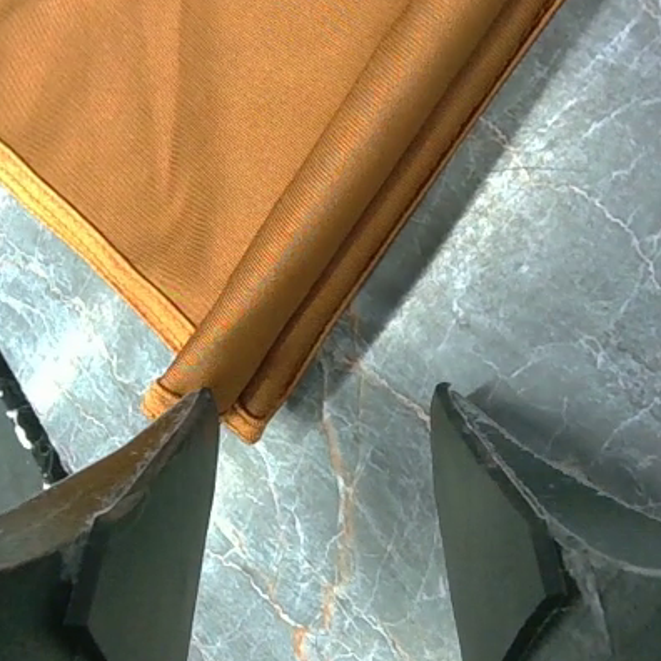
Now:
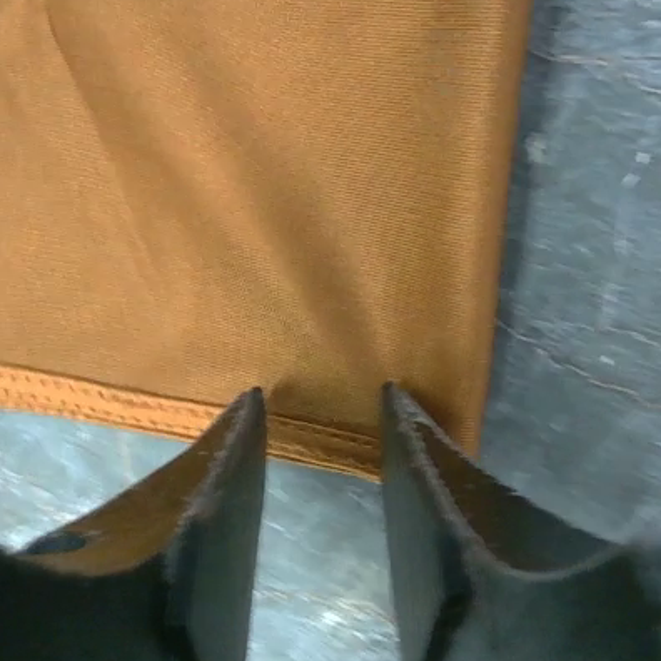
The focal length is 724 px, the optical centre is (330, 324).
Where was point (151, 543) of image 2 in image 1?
on the gripper
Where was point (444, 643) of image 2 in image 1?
on the gripper
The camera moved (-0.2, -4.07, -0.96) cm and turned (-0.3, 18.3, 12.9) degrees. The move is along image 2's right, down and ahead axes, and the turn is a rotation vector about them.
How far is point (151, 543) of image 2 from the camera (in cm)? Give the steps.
Same point in image 1: it moves with the camera, so can't triangulate
Depth ≈ 7.4 cm
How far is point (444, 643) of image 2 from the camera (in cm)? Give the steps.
Same point in image 1: it moves with the camera, so can't triangulate
Depth ≈ 6.4 cm
